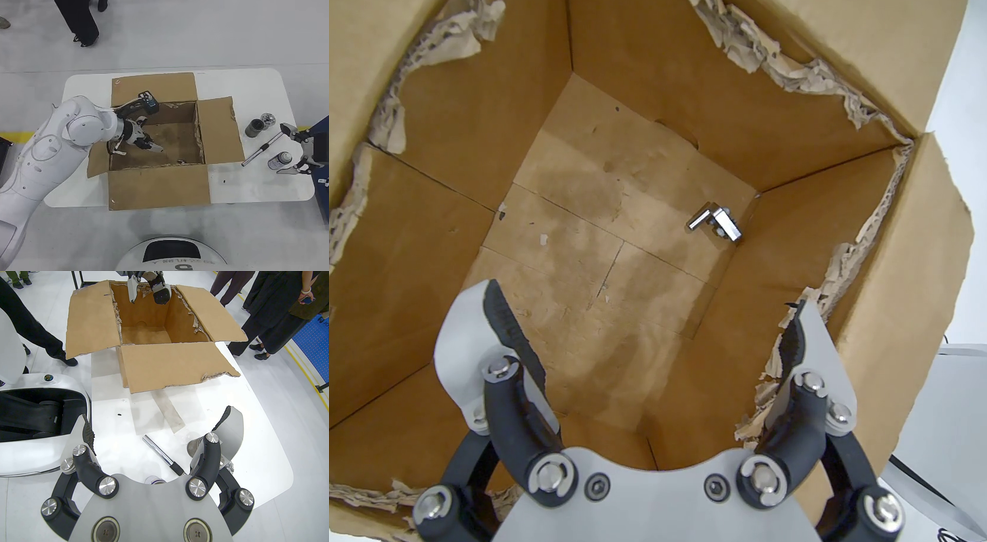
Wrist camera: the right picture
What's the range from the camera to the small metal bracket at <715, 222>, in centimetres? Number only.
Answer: 28.5
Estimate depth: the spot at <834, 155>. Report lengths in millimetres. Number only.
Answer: 202
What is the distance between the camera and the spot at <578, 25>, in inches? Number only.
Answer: 7.9
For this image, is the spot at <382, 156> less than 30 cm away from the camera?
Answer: yes
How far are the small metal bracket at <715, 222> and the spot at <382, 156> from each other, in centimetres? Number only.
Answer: 24.4
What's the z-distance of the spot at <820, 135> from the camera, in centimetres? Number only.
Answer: 19.2
